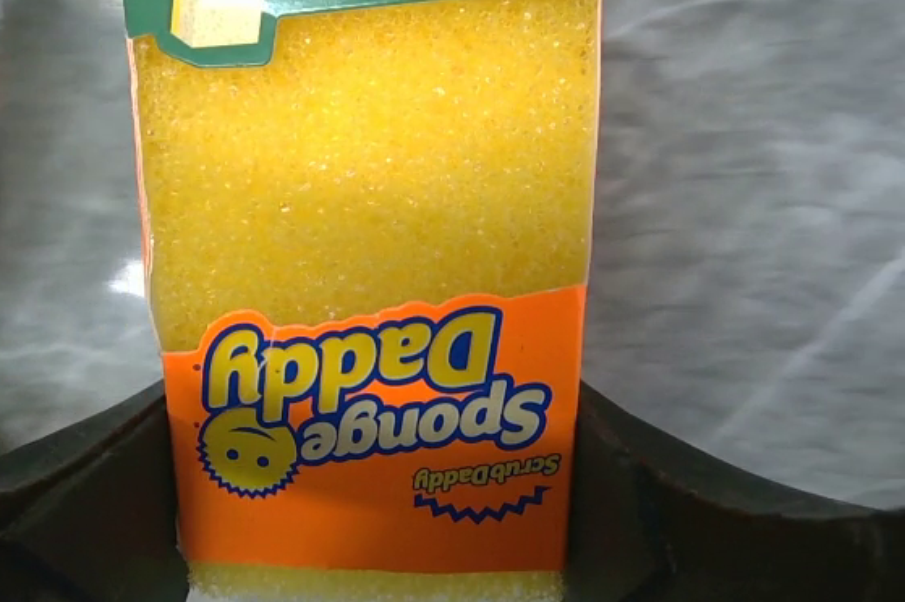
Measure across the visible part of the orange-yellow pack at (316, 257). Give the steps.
Physical size ≈ 6.8 cm
Endpoints: (144, 257), (588, 257)
Apparent size = 588 − 144 = 444 px
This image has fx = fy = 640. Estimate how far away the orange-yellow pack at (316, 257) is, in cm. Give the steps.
Distance from the camera = focal length × physical size ÷ apparent size = 640 × 6.8 ÷ 444 = 9.8 cm
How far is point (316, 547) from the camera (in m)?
0.104
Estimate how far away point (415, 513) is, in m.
0.102
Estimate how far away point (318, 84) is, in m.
0.092
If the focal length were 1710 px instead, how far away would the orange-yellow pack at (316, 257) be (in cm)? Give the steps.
Distance from the camera = focal length × physical size ÷ apparent size = 1710 × 6.8 ÷ 444 = 26.2 cm
